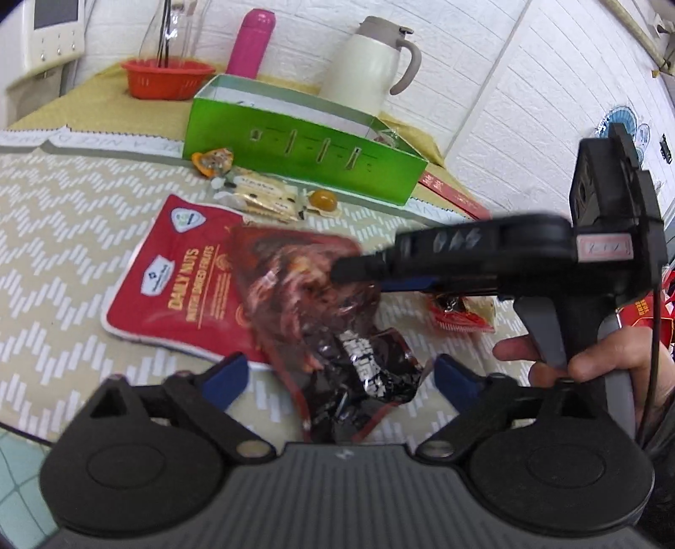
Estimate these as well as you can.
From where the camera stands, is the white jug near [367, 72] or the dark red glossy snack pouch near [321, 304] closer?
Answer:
The dark red glossy snack pouch sits closer.
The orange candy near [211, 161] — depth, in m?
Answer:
Estimated at 0.270 m.
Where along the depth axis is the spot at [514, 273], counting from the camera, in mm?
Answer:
Somewhere near 133 mm.
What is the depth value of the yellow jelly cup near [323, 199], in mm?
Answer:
300 mm or so.
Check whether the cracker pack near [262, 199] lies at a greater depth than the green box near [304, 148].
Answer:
nope
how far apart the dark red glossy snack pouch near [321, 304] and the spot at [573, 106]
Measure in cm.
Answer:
Roughly 106.2 cm.
